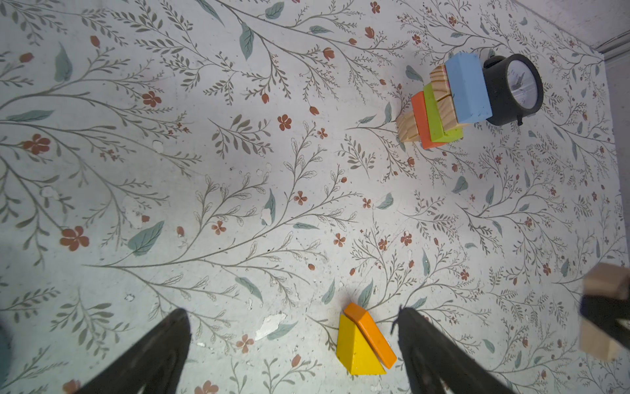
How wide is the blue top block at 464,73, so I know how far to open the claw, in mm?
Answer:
32 mm
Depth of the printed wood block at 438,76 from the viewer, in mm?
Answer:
227 mm
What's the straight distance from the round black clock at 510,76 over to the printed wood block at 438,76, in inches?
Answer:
8.3 in
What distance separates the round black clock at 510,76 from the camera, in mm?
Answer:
332 mm
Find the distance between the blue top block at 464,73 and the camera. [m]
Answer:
0.208 m
